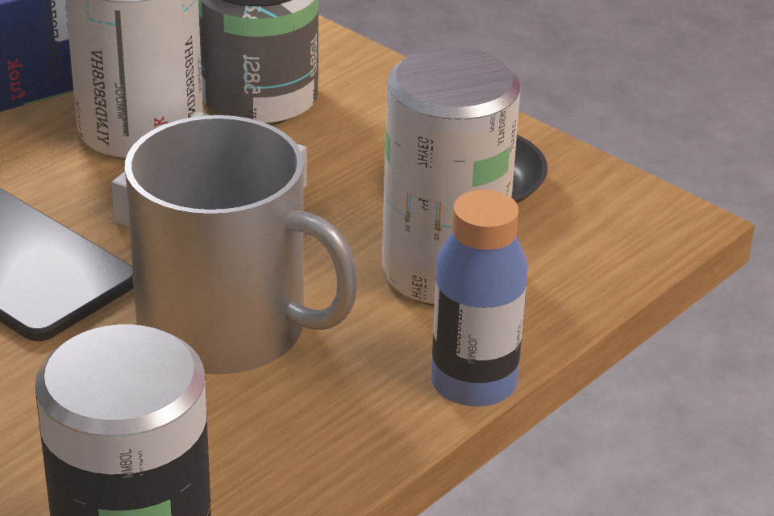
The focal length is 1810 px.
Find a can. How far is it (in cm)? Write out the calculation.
Pixel: (441, 154)
Edges: (385, 174), (513, 178)
Size in pixels = √((513 − 385)² + (178 − 174)²) = 128 px
True size ≈ 6.5 cm
Distance from the camera = focal length × true size ÷ size in pixels = 1810 × 6.5 ÷ 128 = 91.9 cm
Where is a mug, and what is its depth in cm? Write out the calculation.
Pixel: (230, 253)
Edges: (233, 116), (251, 368)
Size in pixels = √((251 − 233)² + (368 − 116)²) = 253 px
True size ≈ 12.6 cm
Distance from the camera = focal length × true size ÷ size in pixels = 1810 × 12.6 ÷ 253 = 90.1 cm
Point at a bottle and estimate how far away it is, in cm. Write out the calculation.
Pixel: (479, 302)
Edges: (472, 406), (487, 190)
Size in pixels = √((487 − 472)² + (406 − 190)²) = 217 px
True size ≈ 10.9 cm
Distance from the camera = focal length × true size ÷ size in pixels = 1810 × 10.9 ÷ 217 = 90.9 cm
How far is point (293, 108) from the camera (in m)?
1.07
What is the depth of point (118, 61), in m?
1.00
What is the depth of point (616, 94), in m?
2.58
